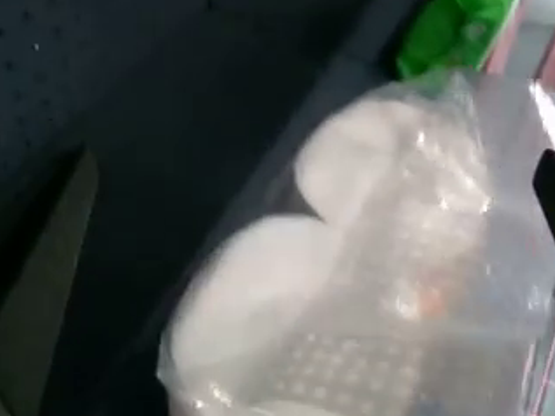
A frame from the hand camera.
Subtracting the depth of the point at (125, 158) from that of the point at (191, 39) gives eleven centimetres.
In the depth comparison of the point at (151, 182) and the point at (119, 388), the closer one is the point at (119, 388).
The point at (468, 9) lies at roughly forty-nine centimetres from the camera.
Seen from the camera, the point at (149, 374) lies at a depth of thirty-five centimetres.
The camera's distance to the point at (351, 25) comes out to sixty-one centimetres.
